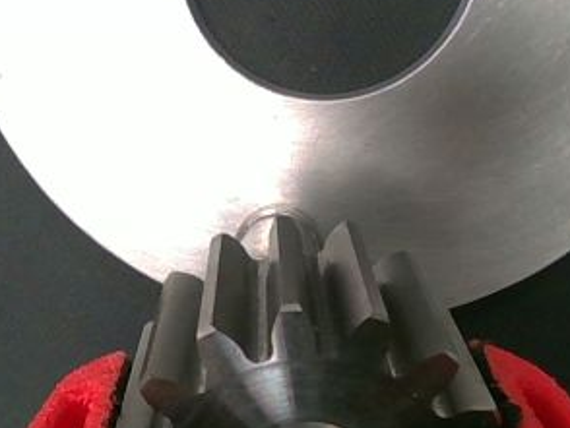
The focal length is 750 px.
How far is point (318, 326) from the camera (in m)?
0.08
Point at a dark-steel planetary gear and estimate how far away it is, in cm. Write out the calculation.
Position in the image: (309, 409)
Opposite edges: (118, 427), (495, 406)
Apparent span = √((495 - 118)² + (427 - 406)²) = 378 px
Physical span ≈ 3.9 cm
Depth = focal length · physical span / apparent span = 750 · 3.9 / 378 = 7.7 cm
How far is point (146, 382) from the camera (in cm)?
7.8
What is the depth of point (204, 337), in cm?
7.7
